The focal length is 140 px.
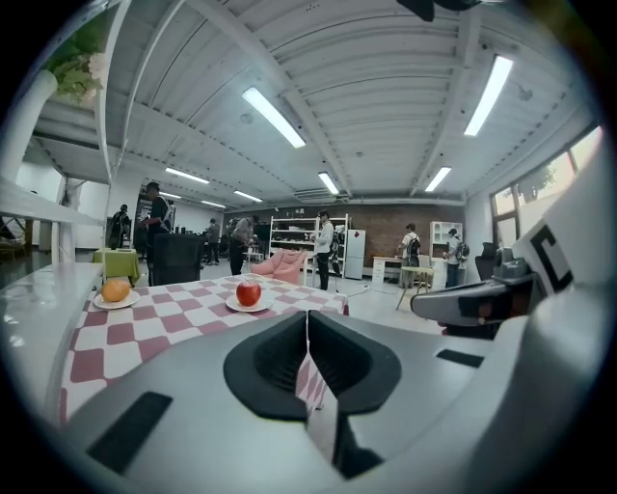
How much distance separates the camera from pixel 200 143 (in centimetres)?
207.5

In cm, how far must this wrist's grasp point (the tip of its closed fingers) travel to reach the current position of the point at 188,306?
47.2

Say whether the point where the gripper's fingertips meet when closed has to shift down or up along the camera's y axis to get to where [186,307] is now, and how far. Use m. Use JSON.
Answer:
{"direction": "down", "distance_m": 0.137}

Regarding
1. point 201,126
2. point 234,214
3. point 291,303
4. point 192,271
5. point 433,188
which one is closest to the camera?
point 291,303

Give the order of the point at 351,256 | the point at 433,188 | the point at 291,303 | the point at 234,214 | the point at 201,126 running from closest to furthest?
1. the point at 291,303
2. the point at 201,126
3. the point at 433,188
4. the point at 351,256
5. the point at 234,214

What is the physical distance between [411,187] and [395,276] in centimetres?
287.6

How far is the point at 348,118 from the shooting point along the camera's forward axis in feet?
5.917

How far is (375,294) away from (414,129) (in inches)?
131.50

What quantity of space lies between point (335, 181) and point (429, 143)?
8.786 ft

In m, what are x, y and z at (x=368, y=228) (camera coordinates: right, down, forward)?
(2.131, -0.578, 4.912)

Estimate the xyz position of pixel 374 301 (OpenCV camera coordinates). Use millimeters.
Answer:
(1304, 1129, 2623)

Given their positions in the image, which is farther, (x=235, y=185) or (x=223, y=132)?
(x=235, y=185)

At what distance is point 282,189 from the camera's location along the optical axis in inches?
194.68

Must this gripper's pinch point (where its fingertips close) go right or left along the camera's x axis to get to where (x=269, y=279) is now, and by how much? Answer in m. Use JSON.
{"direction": "left", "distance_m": 0.232}

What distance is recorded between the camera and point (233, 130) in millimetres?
2115

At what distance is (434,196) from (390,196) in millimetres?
1523

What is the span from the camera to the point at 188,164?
299.5 centimetres

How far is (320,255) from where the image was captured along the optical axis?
2.945 meters

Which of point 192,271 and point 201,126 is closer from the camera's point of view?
point 192,271

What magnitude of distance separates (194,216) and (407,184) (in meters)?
7.776

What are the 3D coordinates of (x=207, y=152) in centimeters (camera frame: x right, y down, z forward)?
(-234.5, -213.6, 265.8)

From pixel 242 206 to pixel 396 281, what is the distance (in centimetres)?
664.7

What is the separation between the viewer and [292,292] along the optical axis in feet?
2.042

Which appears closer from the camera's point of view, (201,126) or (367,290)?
(201,126)

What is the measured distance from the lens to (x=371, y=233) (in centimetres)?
485.7

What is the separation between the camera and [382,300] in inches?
105.60

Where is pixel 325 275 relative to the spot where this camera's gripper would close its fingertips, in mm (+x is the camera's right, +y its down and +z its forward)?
(338, 584, 2825)
